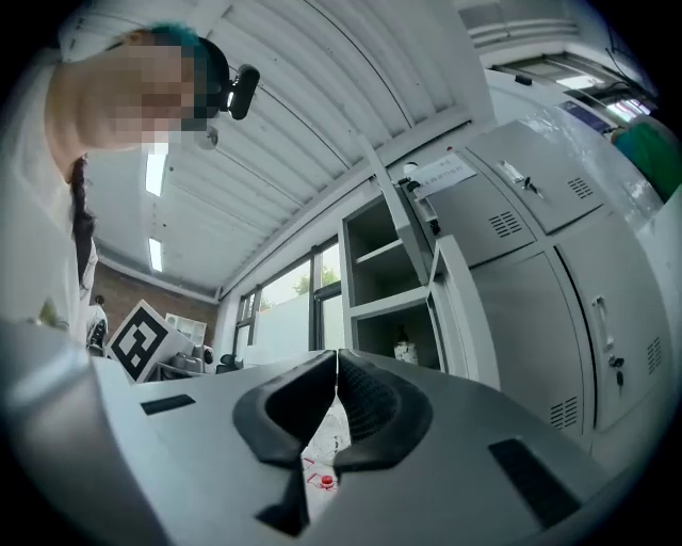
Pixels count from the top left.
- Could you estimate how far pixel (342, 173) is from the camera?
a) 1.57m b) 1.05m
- a
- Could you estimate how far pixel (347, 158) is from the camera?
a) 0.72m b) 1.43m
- b
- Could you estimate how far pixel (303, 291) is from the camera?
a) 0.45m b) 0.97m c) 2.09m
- c
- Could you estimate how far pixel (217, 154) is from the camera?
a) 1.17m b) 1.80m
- a
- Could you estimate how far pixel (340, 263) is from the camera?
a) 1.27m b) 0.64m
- b
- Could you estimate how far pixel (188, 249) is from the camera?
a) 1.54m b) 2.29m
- b
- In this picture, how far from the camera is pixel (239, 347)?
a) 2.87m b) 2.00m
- a
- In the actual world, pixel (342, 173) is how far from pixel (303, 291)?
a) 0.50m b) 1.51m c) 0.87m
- b
